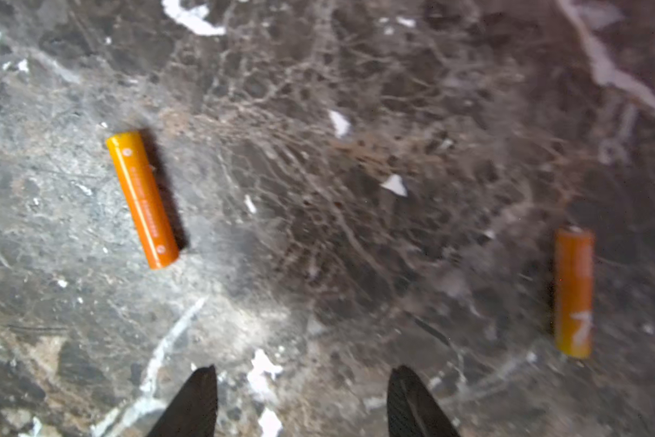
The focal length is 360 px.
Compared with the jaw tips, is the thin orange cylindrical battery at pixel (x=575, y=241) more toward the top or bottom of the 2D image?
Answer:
top
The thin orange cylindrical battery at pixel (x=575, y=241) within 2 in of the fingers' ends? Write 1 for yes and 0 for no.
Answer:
0
